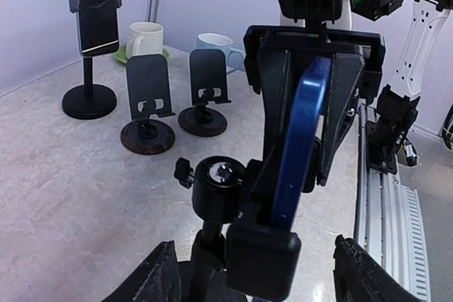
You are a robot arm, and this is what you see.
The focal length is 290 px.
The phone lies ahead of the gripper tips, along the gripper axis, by 34 cm.
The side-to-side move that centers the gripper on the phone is 24 cm left.
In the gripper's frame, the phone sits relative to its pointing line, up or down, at 6 cm up.
